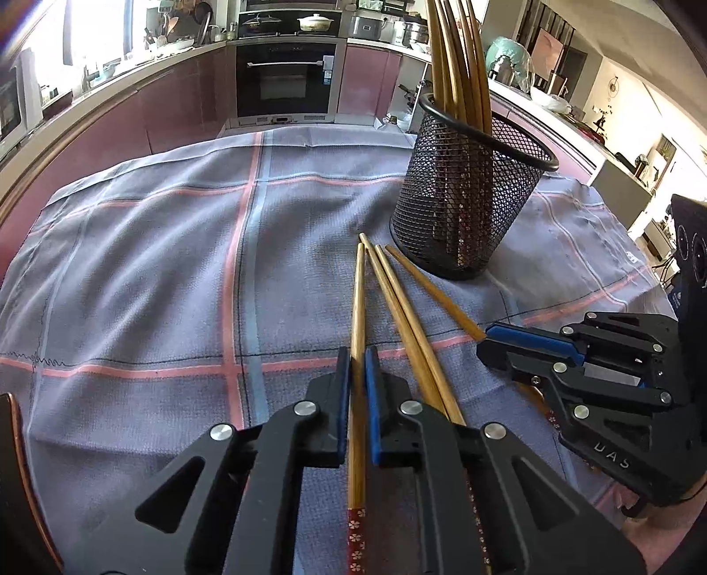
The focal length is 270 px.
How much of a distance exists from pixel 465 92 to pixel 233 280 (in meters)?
0.187

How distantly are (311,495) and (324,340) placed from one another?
0.074 m

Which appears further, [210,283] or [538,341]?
[210,283]

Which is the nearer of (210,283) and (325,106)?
(210,283)

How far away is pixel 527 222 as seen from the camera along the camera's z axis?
0.760ft

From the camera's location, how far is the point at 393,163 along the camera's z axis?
9.62 inches

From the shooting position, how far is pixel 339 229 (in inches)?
6.97

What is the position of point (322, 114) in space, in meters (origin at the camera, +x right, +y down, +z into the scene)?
(-0.282, -1.446, 1.963)

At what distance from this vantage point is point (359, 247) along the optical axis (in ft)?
0.555

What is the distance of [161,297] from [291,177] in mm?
136

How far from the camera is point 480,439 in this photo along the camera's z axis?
6.2 centimetres

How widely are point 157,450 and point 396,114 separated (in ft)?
7.149

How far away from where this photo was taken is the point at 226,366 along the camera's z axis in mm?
112

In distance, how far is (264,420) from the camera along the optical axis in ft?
0.337

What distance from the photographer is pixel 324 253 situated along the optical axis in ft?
0.536

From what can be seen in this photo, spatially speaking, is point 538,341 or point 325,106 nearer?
point 538,341

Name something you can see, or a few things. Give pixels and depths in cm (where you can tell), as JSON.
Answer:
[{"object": "black mesh holder", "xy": [464, 212]}, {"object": "oven", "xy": [283, 79], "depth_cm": 162.7}]

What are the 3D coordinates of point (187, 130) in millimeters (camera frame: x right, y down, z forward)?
(-826, -762, 985)
